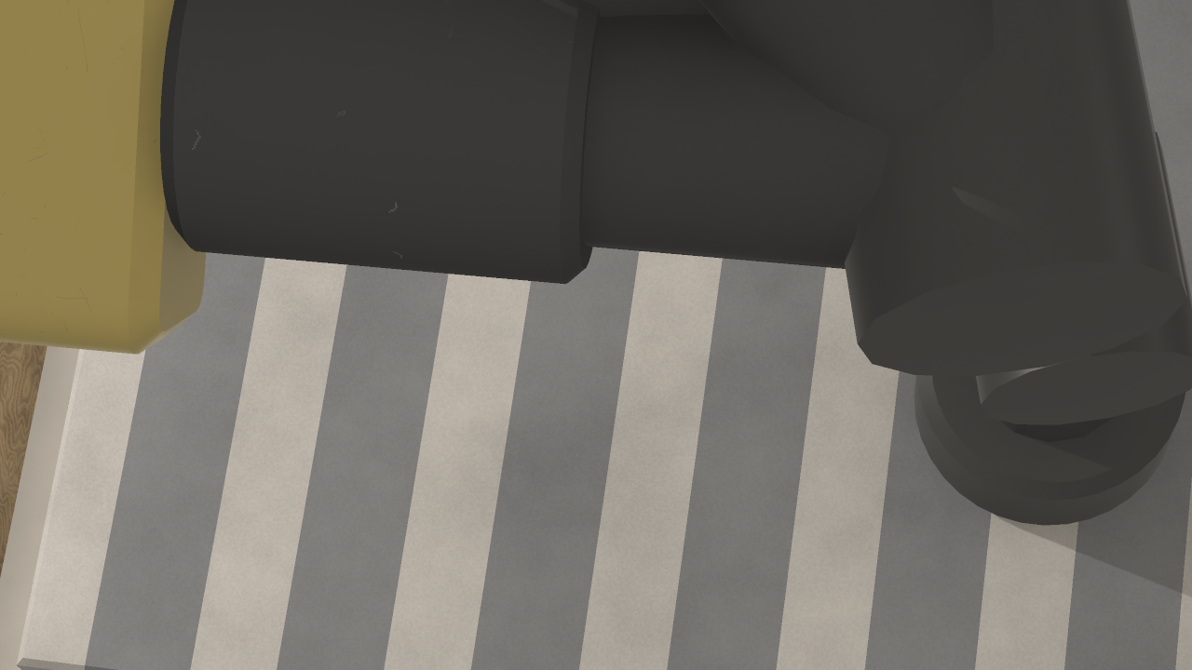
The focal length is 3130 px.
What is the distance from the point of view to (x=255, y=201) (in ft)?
1.77

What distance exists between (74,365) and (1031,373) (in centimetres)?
122.0

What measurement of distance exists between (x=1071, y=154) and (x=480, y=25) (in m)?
0.10

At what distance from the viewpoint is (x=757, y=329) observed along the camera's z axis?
0.92m

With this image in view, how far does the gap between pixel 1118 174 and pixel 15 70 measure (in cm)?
18.9

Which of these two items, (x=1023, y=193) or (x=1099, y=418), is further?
(x=1099, y=418)

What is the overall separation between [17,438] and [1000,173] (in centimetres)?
142.3

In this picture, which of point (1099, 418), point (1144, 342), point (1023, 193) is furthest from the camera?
point (1099, 418)

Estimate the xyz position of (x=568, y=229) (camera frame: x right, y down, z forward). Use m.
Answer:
(-0.005, -0.018, 0.537)

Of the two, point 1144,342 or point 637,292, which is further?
point 637,292

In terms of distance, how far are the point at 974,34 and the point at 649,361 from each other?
0.40 metres

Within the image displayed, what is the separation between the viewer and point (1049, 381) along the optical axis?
779 millimetres

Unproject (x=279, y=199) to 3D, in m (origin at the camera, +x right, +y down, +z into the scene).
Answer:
(-0.054, -0.023, 0.538)

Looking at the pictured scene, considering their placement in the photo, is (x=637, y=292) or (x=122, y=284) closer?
(x=122, y=284)

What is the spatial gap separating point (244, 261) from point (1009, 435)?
23.6 centimetres

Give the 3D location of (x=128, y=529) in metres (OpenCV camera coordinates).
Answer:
(-0.136, 0.057, 0.913)

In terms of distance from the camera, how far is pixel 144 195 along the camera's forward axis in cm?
54.3

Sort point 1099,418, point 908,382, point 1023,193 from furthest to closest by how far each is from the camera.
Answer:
point 908,382 > point 1099,418 > point 1023,193

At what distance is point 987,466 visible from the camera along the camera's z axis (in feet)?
2.84

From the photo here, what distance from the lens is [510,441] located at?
2.998 feet

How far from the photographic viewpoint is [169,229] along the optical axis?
0.55 meters

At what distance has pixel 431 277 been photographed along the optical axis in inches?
36.68

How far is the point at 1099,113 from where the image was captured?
1.728 feet
